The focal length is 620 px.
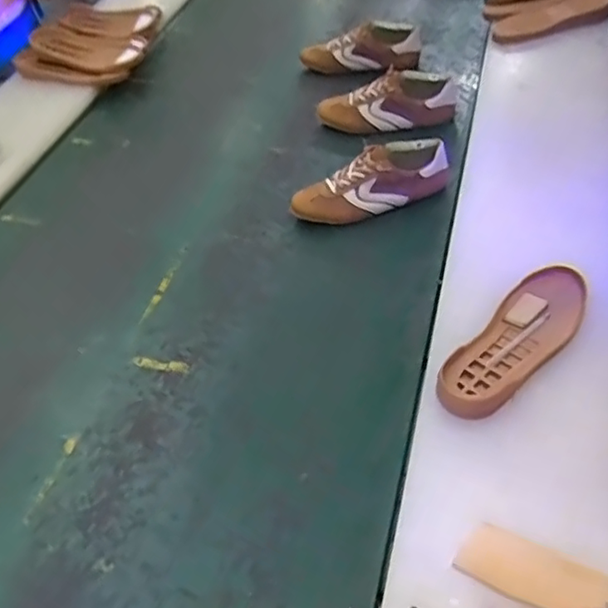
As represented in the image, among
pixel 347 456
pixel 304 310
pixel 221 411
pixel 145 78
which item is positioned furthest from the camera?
pixel 145 78

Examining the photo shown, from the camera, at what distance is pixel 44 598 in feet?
2.19

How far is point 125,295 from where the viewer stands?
101.3 cm

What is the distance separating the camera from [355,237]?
100.1 cm

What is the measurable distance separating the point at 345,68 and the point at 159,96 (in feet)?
1.41

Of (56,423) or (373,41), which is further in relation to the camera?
(373,41)

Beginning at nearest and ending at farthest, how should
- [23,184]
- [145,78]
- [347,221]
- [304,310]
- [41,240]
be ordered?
1. [304,310]
2. [347,221]
3. [41,240]
4. [23,184]
5. [145,78]

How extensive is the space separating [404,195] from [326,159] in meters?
0.23

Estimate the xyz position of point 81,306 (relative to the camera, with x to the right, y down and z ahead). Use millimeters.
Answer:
(-367, 3, 1018)

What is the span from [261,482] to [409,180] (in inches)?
22.55

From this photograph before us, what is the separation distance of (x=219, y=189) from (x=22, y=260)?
39.0cm

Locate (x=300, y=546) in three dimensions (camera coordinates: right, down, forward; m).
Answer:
(-0.004, 0.263, 0.669)

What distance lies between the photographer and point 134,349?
93.2 cm

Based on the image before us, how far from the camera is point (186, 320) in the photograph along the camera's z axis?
3.102 feet

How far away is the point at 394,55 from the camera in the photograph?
1379 millimetres

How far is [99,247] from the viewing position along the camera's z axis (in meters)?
1.10

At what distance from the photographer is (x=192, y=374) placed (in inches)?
33.86

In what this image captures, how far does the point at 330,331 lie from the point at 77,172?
813 millimetres

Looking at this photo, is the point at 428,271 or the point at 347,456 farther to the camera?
the point at 428,271

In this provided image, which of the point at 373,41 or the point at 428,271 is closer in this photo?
the point at 428,271

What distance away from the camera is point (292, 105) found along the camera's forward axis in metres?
1.42

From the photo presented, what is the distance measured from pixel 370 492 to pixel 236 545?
15.9 centimetres

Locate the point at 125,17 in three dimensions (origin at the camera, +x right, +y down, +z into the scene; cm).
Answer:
(-48.9, -78.8, 169.6)
